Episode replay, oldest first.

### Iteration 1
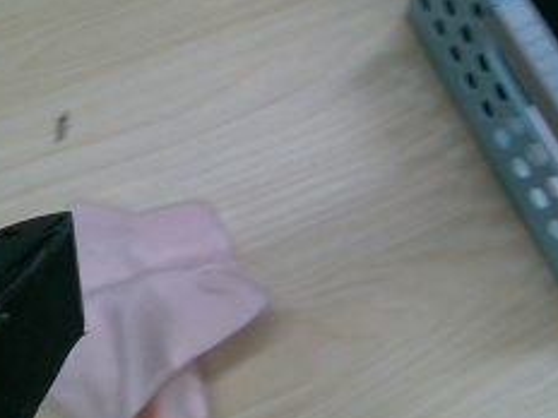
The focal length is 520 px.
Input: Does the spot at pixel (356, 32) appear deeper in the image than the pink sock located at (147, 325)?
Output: Yes
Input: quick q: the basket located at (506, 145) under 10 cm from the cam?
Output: No

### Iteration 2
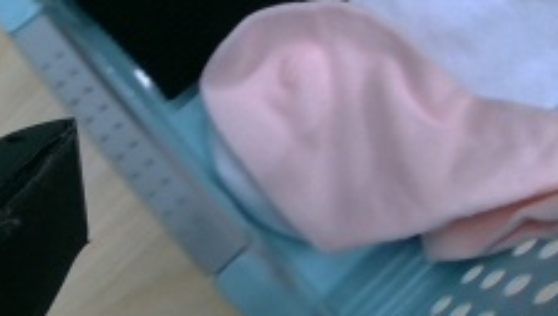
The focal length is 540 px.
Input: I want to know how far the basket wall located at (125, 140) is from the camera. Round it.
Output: 13 cm
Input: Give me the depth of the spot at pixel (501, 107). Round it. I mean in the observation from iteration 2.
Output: 17 cm
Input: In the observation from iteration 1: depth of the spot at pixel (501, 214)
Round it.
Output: 24 cm
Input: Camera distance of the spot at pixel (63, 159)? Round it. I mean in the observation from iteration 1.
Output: 24 cm
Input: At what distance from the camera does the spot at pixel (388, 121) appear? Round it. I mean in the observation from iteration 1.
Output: 25 cm
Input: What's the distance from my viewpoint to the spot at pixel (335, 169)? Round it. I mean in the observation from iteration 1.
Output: 25 cm
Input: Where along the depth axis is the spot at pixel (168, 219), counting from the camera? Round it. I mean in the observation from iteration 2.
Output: 13 cm
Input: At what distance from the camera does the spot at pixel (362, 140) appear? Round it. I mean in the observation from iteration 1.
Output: 25 cm
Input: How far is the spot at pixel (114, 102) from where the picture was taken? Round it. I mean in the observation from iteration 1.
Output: 25 cm
